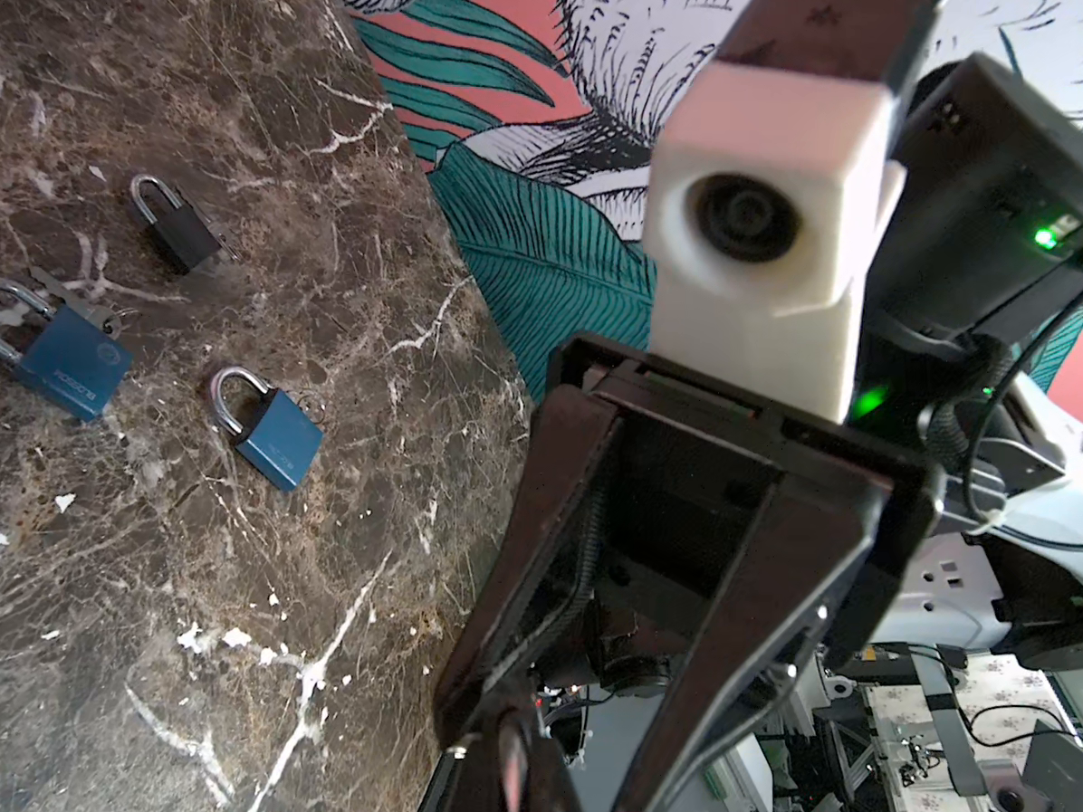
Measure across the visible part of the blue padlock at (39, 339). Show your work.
Actual size ≈ 3.3 cm
Edges: (16, 376), (59, 308)
Apparent size = √((59 − 16)² + (376 − 308)²) = 80 px
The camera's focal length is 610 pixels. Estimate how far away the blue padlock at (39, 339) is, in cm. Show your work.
Distance from the camera = focal length × actual size / apparent size = 610 × 3.3 / 80 = 25.2 cm
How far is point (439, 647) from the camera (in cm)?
43.8
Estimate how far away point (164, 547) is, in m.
0.29
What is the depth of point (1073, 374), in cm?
59.3
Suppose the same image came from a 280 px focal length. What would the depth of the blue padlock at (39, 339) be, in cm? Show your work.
Distance from the camera = focal length × actual size / apparent size = 280 × 3.3 / 80 = 11.6 cm
